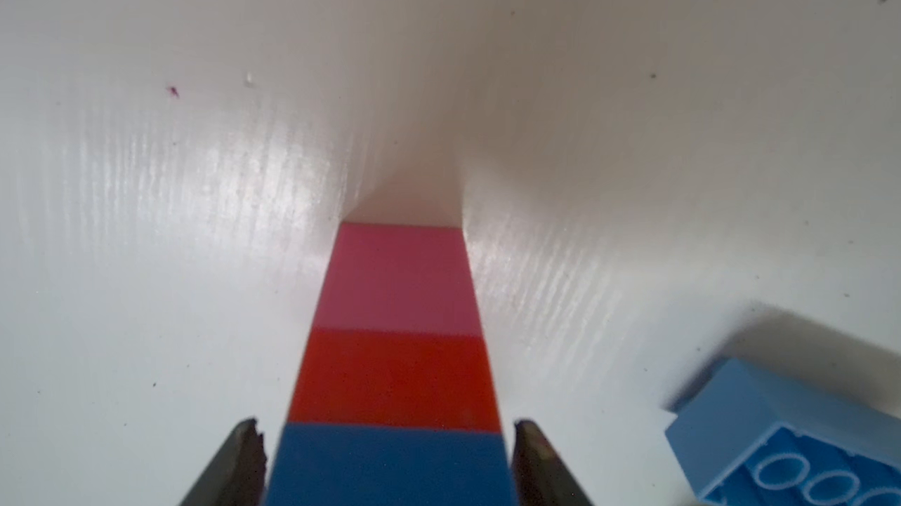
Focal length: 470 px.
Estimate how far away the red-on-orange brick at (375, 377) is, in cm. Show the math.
Real size ≈ 3.2 cm
Opposite edges: (299, 374), (492, 384)
Apparent size = sqrt((492 - 299)^2 + (384 - 374)^2) = 193 px
Distance = focal length * real size / apparent size = 470 * 3.2 / 193 = 7.8 cm
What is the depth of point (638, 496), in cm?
15.7
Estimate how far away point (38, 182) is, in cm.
10.9
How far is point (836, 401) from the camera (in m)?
0.127
